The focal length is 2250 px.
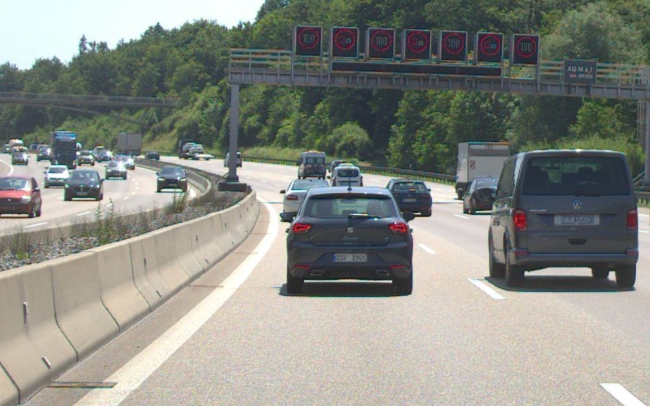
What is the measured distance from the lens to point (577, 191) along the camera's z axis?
3032 centimetres

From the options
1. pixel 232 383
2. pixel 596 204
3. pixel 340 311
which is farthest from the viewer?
pixel 596 204

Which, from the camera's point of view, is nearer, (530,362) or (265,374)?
(265,374)

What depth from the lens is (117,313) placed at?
21562 millimetres

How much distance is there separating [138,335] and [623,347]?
15.2 ft

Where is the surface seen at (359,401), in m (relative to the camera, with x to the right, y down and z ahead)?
(0.23, 1.35, 15.32)

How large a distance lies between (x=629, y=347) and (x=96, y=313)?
4.81 m

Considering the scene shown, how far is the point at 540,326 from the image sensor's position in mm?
23082

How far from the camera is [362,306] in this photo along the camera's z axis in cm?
2652

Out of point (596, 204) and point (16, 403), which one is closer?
point (16, 403)

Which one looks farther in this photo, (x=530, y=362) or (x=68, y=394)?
(x=530, y=362)

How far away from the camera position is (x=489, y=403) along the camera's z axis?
15410mm

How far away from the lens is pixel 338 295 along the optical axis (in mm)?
28480

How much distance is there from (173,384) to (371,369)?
210 cm

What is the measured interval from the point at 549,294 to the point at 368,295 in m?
2.47

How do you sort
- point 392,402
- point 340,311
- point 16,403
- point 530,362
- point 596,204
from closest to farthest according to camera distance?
point 16,403, point 392,402, point 530,362, point 340,311, point 596,204

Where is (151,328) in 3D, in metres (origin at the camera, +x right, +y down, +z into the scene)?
(-1.73, 1.25, 22.63)

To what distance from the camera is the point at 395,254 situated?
28.2m

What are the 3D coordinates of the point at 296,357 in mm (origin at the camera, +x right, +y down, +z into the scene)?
(-242, 1289, 18991)

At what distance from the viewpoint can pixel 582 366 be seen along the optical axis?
1830 cm

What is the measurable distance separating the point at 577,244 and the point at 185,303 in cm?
634

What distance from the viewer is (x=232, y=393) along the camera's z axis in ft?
52.5

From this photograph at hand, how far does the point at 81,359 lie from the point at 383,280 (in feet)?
37.8
